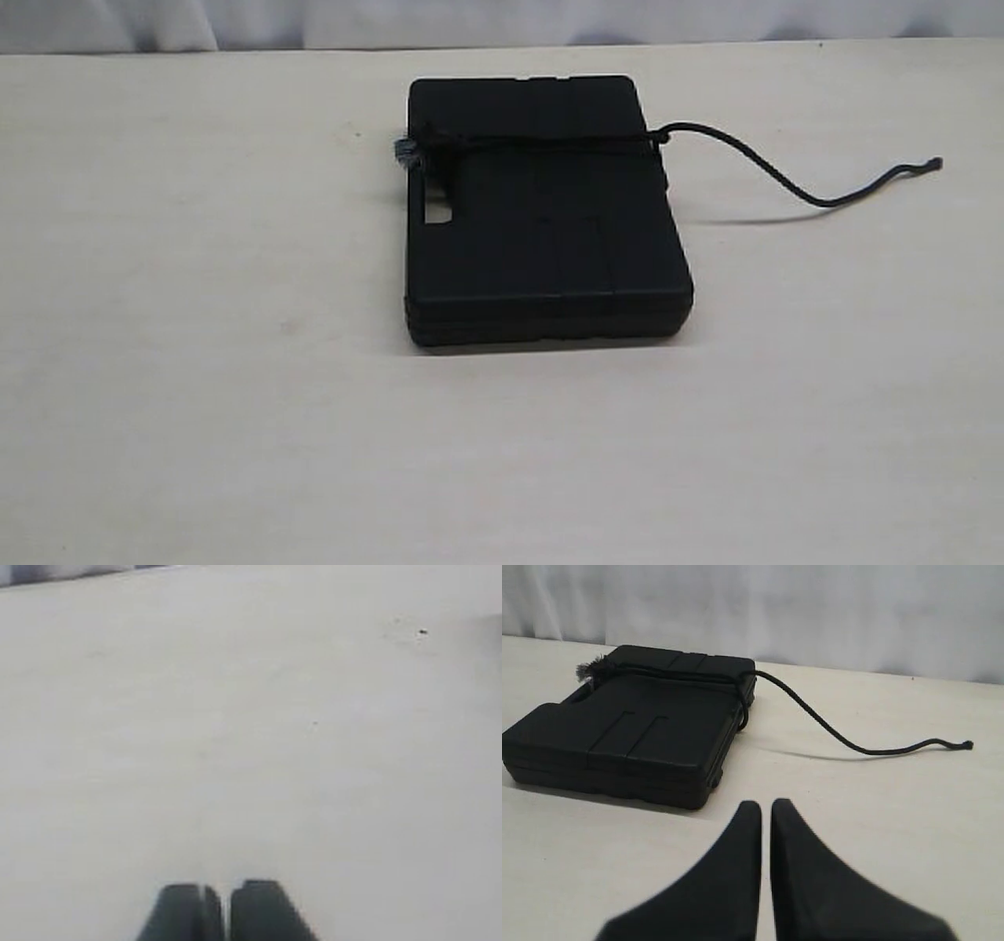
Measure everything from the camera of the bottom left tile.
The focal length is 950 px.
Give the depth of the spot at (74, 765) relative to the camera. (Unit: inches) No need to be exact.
About 19 inches
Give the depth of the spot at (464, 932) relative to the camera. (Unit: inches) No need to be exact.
About 14 inches
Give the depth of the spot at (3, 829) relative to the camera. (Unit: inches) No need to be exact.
About 17 inches
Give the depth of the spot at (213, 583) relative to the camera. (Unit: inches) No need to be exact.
About 25 inches
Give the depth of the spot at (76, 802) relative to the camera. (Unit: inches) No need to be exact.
About 18 inches
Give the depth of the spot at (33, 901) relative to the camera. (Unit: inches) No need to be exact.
About 15 inches
